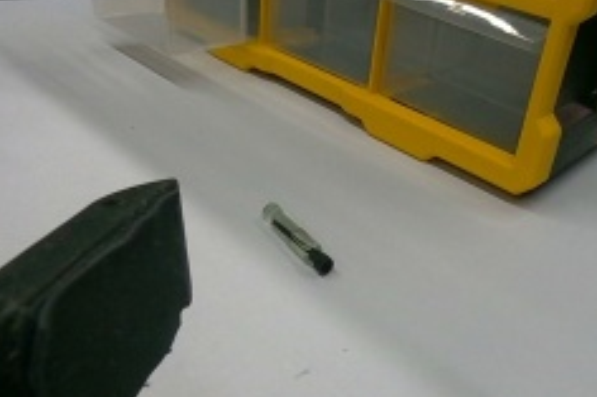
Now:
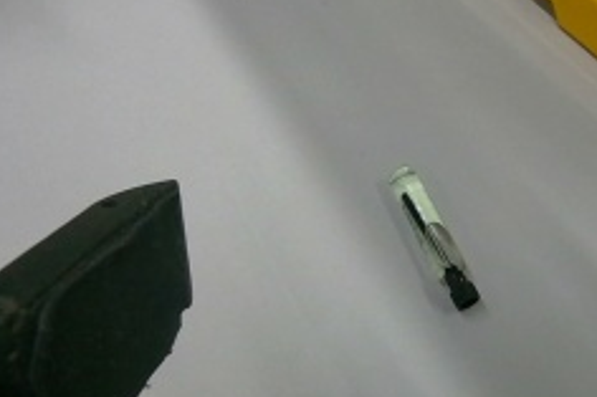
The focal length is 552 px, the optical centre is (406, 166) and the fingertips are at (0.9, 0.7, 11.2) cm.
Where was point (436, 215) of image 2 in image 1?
[297, 226]
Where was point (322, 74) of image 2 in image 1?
[203, 168]
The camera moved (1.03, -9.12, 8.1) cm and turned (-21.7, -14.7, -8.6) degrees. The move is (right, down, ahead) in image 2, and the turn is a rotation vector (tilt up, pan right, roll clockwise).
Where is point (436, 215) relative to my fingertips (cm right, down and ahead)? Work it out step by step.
Same point in image 1: (297, 226)
Lens distortion: small
Without the rotation = (297, 226) rotated by (21.7, 14.7, 8.6) degrees = (448, 7)
Shift in y = 7 - 215 = -208 px
Pixels from centre = 7 - 166 = -159 px
Depth = (focal length * move down - pixels from centre * move ahead) / shift = (552 * (-9.12) - (-159) * 8.1) / (-208) = (-5034.24 - (-1287.9)) / (-208) = -3746.34 / (-208) = 18.0 cm
Right of the camera = (x - centre x) * depth / focal length = (436 - 406) * 18.0 / 552 = 1.0 cm
Down from the camera = (y - centre y) * depth / focal length = (215 - 166) * 18.0 / 552 = 1.6 cm
From the fingertips = (right, down, depth) - fingertips = (1.0, 1.6, 18.0) - (0.9, 0.7, 11.2) = (0.1, 0.9, 6.8) cm
Is that point where the fingertips would close? no
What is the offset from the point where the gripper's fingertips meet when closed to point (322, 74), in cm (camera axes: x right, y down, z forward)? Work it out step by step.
Same point in image 1: (203, 168)
Lens distortion: small
Without the rotation = (203, 168) rotated by (21.7, 14.7, 8.6) degrees = (362, -67)
Shift in y = -67 - 74 = -141 px
Pixels from centre = -67 - 166 = -233 px
Depth = (focal length * move down - pixels from centre * move ahead) / shift = (552 * (-9.12) - (-233) * 8.1) / (-141) = (-5034.24 - (-1887.3)) / (-141) = -3146.94 / (-141) = 22.3 cm
Right of the camera = (x - centre x) * depth / focal length = (322 - 406) * 22.3 / 552 = -3.4 cm
Down from the camera = (y - centre y) * depth / focal length = (74 - 166) * 22.3 / 552 = -3.7 cm
From the fingertips = (right, down, depth) - fingertips = (-3.4, -3.7, 22.3) - (0.9, 0.7, 11.2) = (-4.3, -4.4, 11.1) cm
Is that point where the fingertips would close? no
